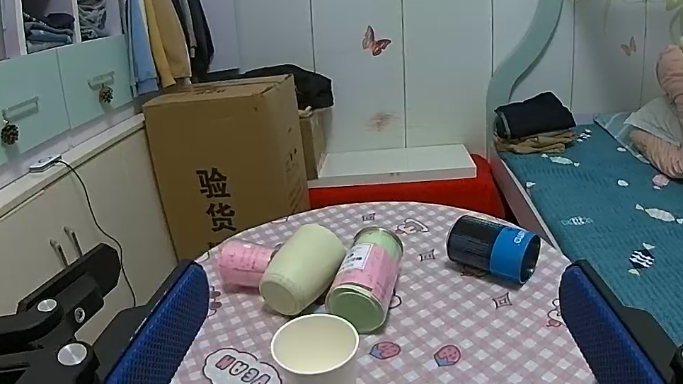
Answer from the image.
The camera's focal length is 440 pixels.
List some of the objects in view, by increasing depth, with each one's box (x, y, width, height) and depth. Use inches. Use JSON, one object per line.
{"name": "pink and green can", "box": [326, 227, 77, 106], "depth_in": 17.8}
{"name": "black and blue can", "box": [447, 216, 93, 68], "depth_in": 20.1}
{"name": "pink can", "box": [215, 238, 63, 52], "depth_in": 21.0}
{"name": "brown cardboard box", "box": [143, 76, 166, 183], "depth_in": 51.1}
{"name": "black garment", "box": [495, 92, 80, 47], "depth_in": 69.2}
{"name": "black garment", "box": [243, 64, 91, 46], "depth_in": 69.7}
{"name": "brown cardboard box", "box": [299, 107, 34, 73], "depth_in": 70.2}

